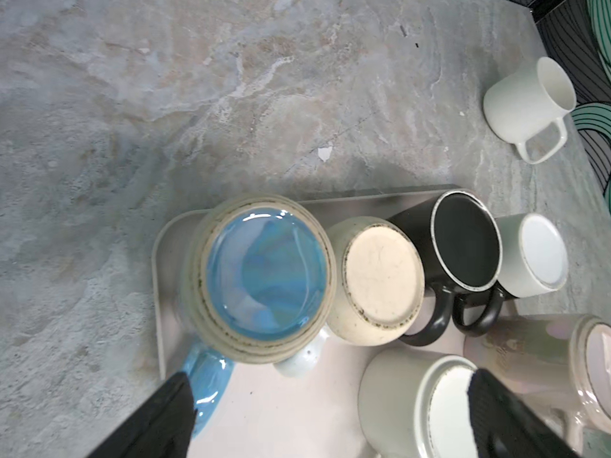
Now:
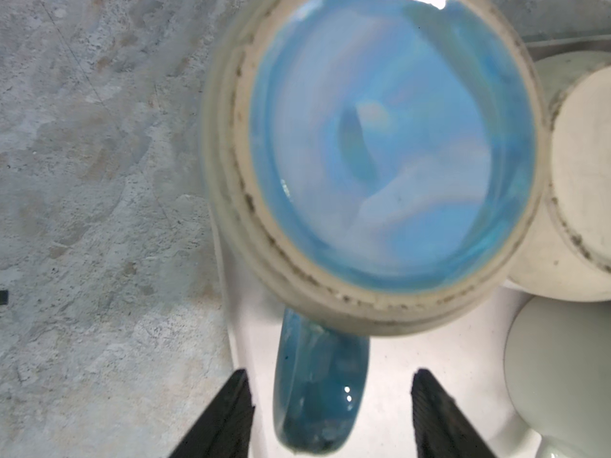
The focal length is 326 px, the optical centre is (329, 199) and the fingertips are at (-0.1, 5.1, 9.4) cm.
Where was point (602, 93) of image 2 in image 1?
[371, 239]
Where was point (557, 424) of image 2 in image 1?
[385, 438]
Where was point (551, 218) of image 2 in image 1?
[348, 302]
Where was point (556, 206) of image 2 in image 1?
[350, 296]
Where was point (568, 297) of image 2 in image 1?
[367, 343]
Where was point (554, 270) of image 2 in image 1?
[356, 329]
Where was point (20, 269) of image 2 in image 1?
out of view
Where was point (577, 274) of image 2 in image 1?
[366, 330]
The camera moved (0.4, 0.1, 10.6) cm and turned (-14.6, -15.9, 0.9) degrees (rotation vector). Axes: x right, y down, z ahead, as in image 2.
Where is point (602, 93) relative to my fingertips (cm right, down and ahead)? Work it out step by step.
In image 1: (371, 239)
Lens distortion: small
With the camera's turn undone = (371, 239) rotated by (14.6, 15.9, -0.9) degrees = (470, 153)
Parallax in x = 470 - 602 = -132 px
Pixels from centre = 470 - 329 = 141 px
Depth = (focal length × move right - pixels from centre × move ahead) / parallax = (326 × 0.4 - 141 × 10.6) / (-132) = (130.4 - 1494.6) / (-132) = -1364.2 / (-132) = 10.3 cm
Right of the camera ≈ 8.7 cm
Down from the camera ≈ -3.2 cm
Offset = (right, down, depth) - fingertips = (8.7, -3.2, 10.3) - (-0.1, 5.1, 9.4) = (8.8, -8.3, 0.9) cm
Would closing now pinch that exact spot? no
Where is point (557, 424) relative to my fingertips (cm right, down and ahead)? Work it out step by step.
In image 1: (385, 438)
Lens distortion: small
With the camera's turn undone = (385, 438) rotated by (14.6, 15.9, -0.9) degrees = (473, 341)
Parallax in x = 473 - 557 = -84 px
Pixels from centre = 473 - 329 = 144 px
Depth = (focal length × move right - pixels from centre × move ahead) / parallax = (326 × 0.4 - 144 × 10.6) / (-84) = (130.4 - 1526.4) / (-84) = -1396 / (-84) = 16.6 cm
Right of the camera ≈ 11.7 cm
Down from the camera ≈ 10.7 cm
Offset = (right, down, depth) - fingertips = (11.7, 10.7, 16.6) - (-0.1, 5.1, 9.4) = (11.8, 5.6, 7.2) cm
Would closing now pinch that exact spot? no
